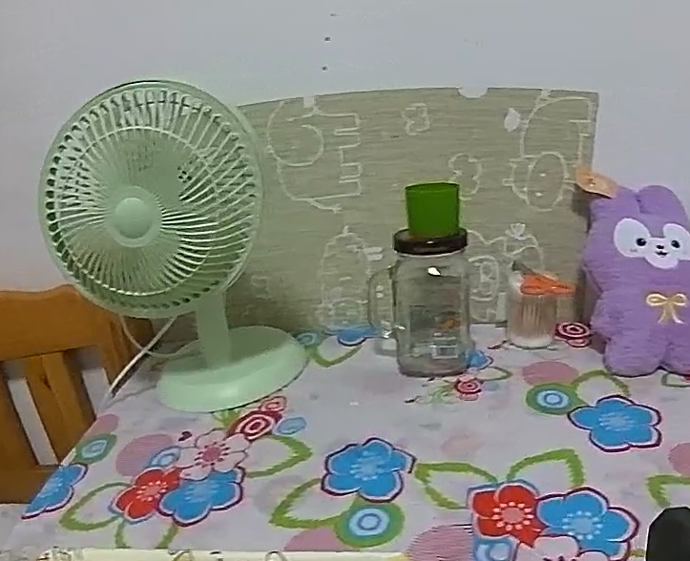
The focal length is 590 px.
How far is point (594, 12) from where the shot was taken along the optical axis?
580 millimetres

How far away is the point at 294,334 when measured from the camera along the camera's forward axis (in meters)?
0.738

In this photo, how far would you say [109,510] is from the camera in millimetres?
444

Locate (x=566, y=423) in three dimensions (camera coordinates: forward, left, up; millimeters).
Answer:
(470, -190, -121)

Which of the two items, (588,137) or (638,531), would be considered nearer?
(638,531)

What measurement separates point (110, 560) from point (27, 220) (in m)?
0.643

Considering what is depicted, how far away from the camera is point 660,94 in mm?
593

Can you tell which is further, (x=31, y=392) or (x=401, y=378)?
(x=31, y=392)

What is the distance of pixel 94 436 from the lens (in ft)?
1.867

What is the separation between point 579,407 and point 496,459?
11.4cm

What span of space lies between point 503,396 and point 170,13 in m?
0.594

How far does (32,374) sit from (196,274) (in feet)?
1.516

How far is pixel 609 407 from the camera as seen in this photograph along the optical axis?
19.18 inches

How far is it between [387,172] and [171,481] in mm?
404

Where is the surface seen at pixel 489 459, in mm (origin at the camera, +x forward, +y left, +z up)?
(438, -113, -141)

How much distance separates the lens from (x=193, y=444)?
52.7cm

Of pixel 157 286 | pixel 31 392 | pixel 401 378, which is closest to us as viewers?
pixel 157 286

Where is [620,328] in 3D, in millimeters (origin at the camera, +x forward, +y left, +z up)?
(543, -274, -42)

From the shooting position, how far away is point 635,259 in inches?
21.74

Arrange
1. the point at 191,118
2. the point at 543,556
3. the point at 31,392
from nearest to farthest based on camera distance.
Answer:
1. the point at 543,556
2. the point at 191,118
3. the point at 31,392

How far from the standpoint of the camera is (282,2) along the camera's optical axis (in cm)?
63.3

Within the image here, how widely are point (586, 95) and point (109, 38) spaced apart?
0.580 m

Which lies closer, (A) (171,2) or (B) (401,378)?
(B) (401,378)
